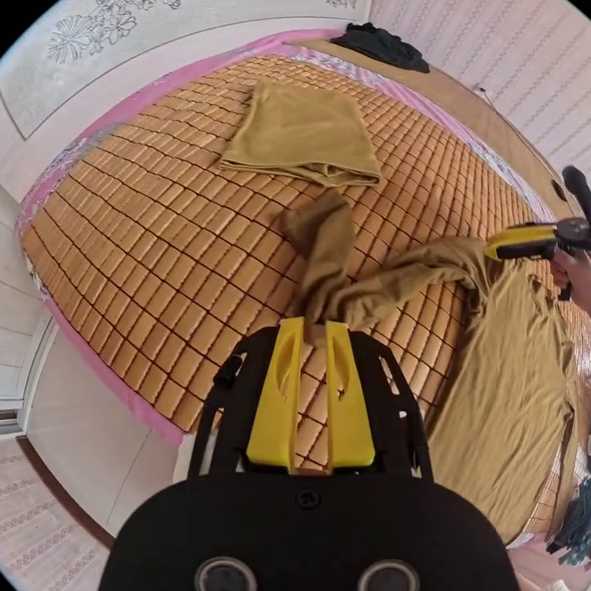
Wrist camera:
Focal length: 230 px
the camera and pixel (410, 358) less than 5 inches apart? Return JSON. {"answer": false}
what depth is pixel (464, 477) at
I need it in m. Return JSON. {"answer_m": 0.212}
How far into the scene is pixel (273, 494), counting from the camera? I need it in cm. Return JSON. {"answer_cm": 4.2}
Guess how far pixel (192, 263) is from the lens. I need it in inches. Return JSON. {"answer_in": 10.8}
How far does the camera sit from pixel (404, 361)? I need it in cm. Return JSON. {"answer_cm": 26.1}
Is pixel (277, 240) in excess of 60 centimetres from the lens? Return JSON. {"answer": false}
